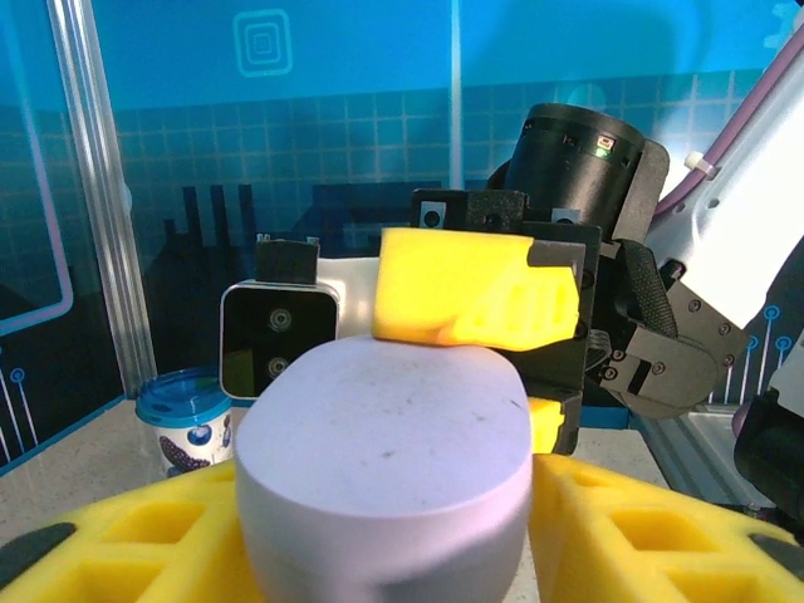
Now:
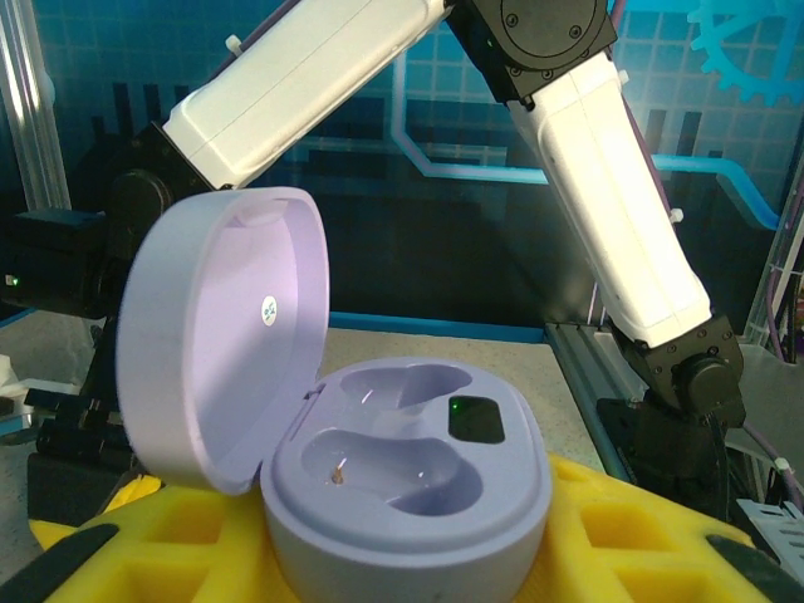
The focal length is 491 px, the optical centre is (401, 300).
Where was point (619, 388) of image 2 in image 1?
[730, 487]
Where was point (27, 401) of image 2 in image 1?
hidden
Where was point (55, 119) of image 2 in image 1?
[133, 227]
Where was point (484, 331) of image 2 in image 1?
hidden
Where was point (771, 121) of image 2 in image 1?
out of view
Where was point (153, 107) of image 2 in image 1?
[219, 207]
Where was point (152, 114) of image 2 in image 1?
[218, 213]
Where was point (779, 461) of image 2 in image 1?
out of view
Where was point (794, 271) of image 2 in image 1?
out of view
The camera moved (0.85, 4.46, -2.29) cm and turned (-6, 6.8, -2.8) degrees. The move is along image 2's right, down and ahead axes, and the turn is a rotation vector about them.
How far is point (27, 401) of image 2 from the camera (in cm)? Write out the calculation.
Match in image 1: hidden, so can't triangulate
Depth ≈ 27.9 cm
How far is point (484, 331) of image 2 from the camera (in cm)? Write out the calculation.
Match in image 1: hidden, so can't triangulate
Depth ≈ 70.8 cm
